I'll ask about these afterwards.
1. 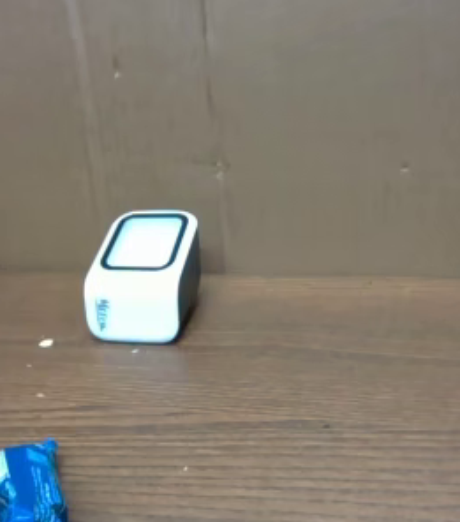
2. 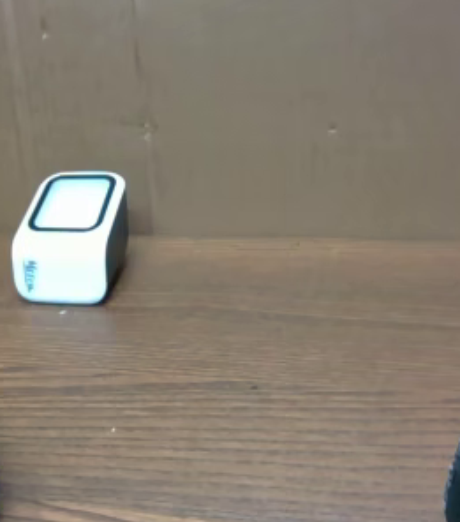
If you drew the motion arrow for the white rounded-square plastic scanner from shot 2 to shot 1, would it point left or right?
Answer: Right
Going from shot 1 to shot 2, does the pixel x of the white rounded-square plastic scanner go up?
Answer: No
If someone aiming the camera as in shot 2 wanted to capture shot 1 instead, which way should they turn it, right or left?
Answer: Left
